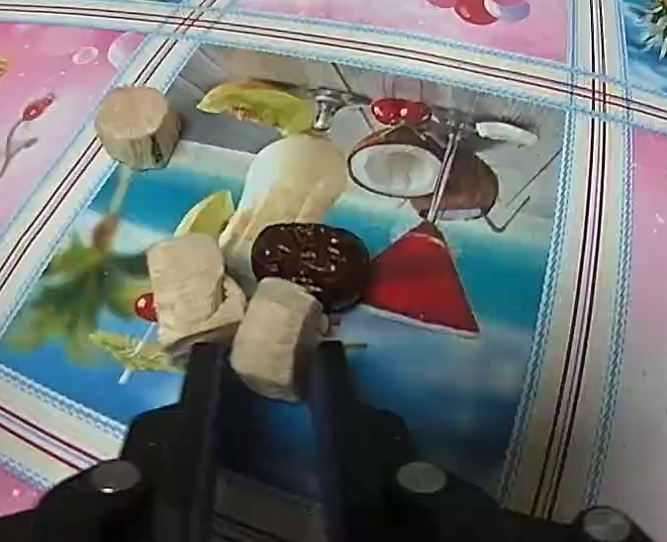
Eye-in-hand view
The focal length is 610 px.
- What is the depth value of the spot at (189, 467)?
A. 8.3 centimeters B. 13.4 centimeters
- A.
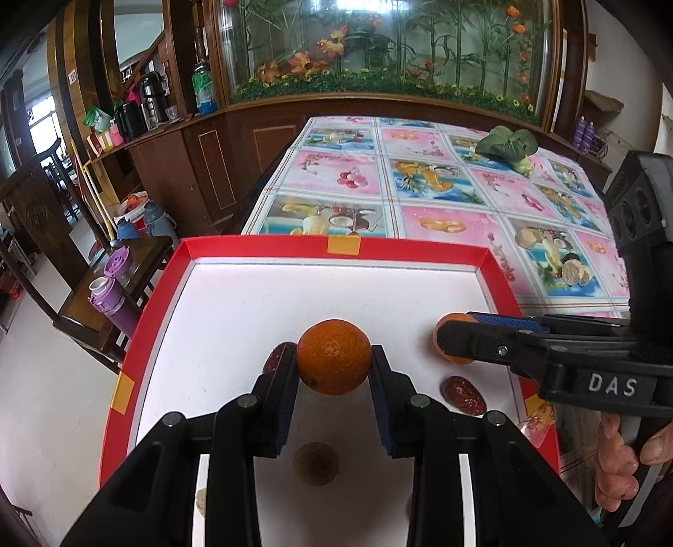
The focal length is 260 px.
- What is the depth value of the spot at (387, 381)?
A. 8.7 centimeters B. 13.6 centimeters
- A.
